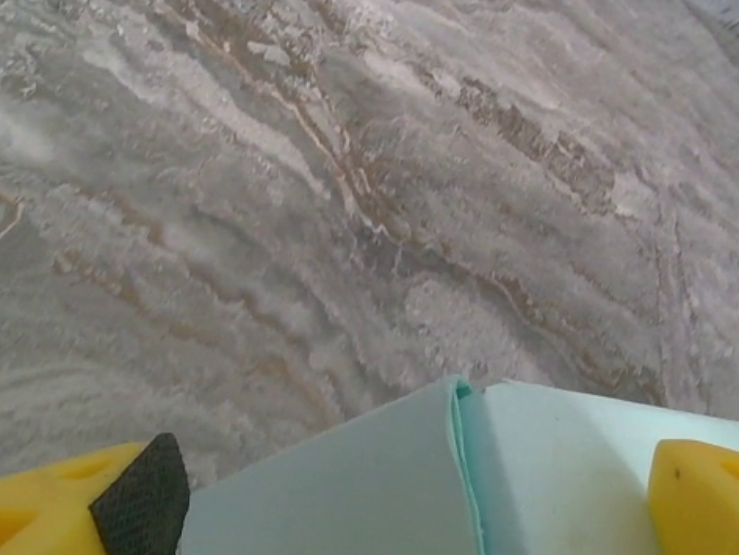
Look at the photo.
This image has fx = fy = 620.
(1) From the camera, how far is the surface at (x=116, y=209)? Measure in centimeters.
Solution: 17.0
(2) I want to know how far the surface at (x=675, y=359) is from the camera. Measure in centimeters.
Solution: 32.2
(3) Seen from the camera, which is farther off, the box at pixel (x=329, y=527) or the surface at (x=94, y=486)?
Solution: box at pixel (x=329, y=527)
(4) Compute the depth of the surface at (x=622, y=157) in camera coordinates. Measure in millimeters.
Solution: 362
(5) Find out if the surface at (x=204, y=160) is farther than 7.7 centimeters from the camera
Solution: Yes.
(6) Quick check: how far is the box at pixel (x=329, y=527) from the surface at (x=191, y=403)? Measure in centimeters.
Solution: 6.9
